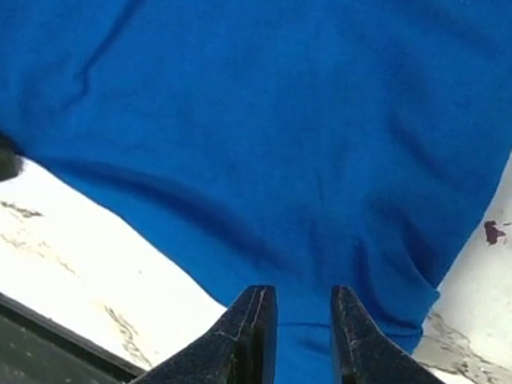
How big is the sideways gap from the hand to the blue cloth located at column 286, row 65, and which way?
0.005m to the left
